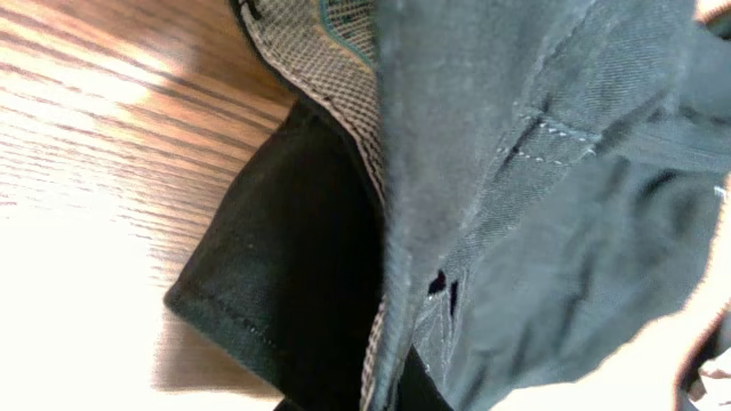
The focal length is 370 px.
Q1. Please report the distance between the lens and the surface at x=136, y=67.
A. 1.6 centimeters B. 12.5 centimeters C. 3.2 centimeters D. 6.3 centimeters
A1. B

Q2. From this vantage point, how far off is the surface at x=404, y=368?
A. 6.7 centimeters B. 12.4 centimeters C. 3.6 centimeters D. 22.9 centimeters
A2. A

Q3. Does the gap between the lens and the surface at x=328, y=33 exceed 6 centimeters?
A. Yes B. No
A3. A

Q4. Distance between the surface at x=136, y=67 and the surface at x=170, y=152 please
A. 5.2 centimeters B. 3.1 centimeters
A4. B

